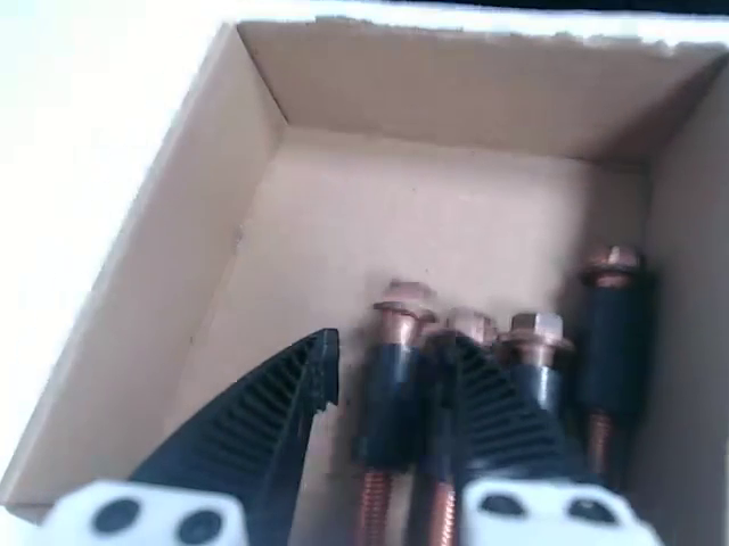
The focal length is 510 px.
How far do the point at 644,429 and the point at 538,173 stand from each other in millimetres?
95

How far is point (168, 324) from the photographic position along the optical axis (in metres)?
0.17

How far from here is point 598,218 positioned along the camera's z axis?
0.583ft

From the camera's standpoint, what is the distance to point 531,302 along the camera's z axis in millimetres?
170

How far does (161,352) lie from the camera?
0.561ft

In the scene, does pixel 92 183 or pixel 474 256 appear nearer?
pixel 474 256

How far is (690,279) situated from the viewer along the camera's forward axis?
13.4cm

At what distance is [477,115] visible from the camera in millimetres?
182

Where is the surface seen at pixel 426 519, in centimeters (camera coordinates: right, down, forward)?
(1.3, 6.3, 13.3)

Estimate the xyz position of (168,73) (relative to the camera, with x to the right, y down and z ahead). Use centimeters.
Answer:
(-10.3, -10.0, 25.7)

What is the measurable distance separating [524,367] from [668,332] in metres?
0.04

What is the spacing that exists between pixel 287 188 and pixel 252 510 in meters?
0.15

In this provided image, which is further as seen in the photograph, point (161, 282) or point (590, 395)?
point (161, 282)

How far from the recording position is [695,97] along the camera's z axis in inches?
5.96

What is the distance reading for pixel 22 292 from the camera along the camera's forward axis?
0.21 metres

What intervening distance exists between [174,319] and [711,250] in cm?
16.0

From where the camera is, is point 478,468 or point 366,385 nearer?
point 478,468

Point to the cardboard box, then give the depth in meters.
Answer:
(172, 286), 0.172 meters
